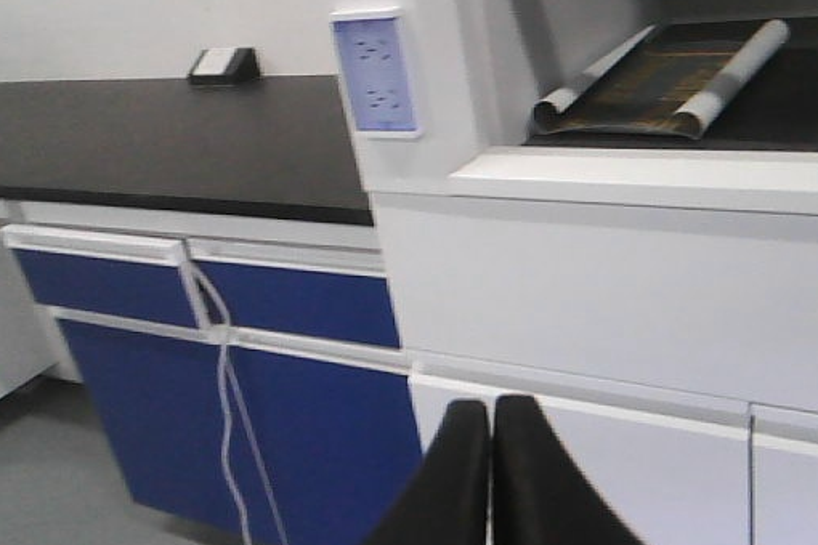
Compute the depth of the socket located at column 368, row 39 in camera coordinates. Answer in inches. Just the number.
27.2

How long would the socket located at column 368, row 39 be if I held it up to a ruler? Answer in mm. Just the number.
109

